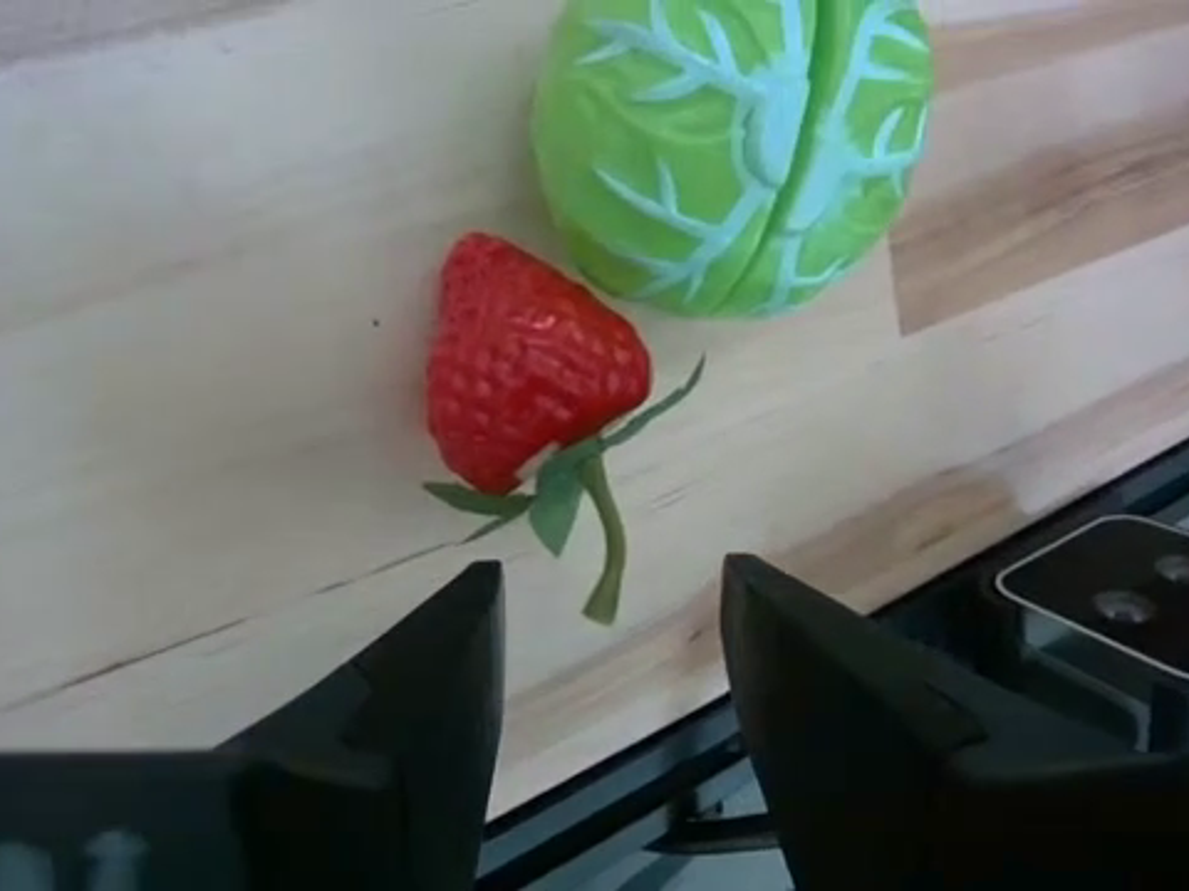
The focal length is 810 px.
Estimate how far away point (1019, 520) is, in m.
0.184
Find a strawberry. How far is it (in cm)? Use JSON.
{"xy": [513, 360], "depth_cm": 10.0}
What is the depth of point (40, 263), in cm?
9.8
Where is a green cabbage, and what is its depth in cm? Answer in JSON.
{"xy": [734, 149], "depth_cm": 9.2}
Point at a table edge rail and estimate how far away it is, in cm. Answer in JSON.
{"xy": [1115, 498], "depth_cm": 19.6}
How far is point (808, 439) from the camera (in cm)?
15.3
